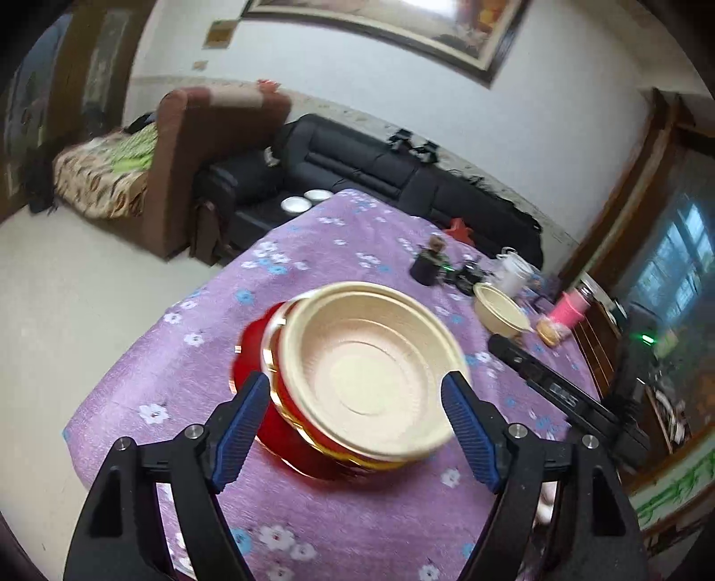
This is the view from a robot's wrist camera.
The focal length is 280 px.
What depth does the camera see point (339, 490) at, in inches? 7.9 in
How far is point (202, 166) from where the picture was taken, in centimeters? 107.7 cm
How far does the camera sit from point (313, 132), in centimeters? 140.7 cm
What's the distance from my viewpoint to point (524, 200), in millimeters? 1541 mm
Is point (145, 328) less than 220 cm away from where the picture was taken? Yes
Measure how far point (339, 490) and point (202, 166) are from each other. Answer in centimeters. 141.3 cm
